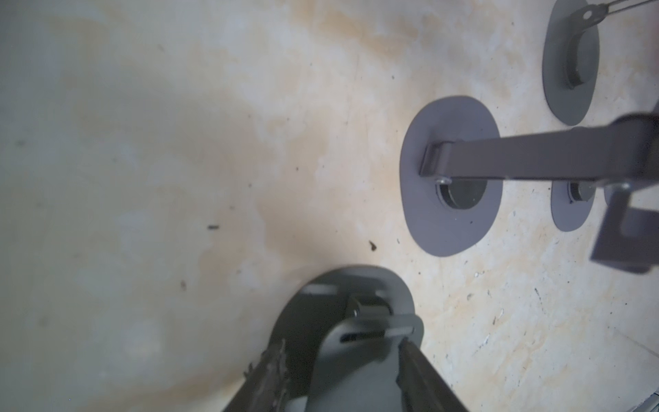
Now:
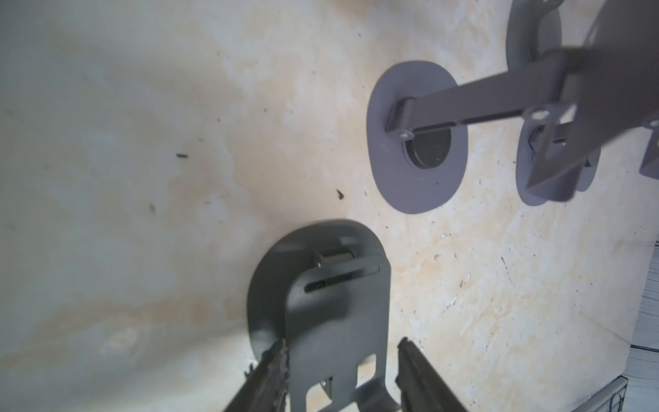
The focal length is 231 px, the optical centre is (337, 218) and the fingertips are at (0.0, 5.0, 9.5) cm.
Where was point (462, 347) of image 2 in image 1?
[494, 386]
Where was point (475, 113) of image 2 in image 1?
[532, 173]
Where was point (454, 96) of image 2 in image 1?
[504, 150]
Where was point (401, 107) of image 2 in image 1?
[436, 149]
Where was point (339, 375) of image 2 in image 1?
out of view
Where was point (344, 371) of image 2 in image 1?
out of view
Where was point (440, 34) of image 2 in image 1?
[475, 65]
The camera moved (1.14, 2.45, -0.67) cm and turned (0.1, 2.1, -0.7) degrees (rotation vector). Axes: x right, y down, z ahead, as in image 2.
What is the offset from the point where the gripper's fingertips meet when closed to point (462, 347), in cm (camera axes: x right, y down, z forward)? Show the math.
In image 1: (494, 386)
Lens distortion: small
Corrected for the turn = (494, 386) rotated by (-0.1, -2.1, 0.7) degrees = (480, 384)
Disparity in y = 384 - 347 = 37 px
Pixels from centre = 384 - 218 = 166 px
Depth = (focal length * move down - pixels from centre * move ahead) / disparity = (231 * 2.45 - 166 * (-0.67)) / 37 = (565.95 - (-111.22)) / 37 = 677.17 / 37 = 18.3 cm
Right of the camera: about 9.9 cm
Down from the camera: about 9.6 cm
Offset = (right, down, depth) - fingertips = (9.9, 9.6, 18.3) - (0.0, 5.0, 9.5) = (9.9, 4.6, 8.8) cm
Would closing now pinch that exact spot? no
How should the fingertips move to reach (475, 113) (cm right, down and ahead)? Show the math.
In image 1: (532, 173)
Lens distortion: small
Corrected for the turn = (532, 173) rotated by (-0.1, -2.1, 0.7) degrees = (518, 177)
Disparity in y = 177 - 113 = 64 px
Pixels from centre = 177 - 218 = -41 px
Depth = (focal length * move down - pixels from centre * move ahead) / disparity = (231 * 2.45 - (-41) * (-0.67)) / 64 = (565.95 - 27.47) / 64 = 538.48 / 64 = 8.4 cm
Right of the camera: about 5.0 cm
Down from the camera: about -3.6 cm
Offset = (right, down, depth) - fingertips = (5.0, -3.6, 8.4) - (0.0, 5.0, 9.5) = (5.0, -8.6, -1.1) cm
Would closing now pinch that exact spot? no
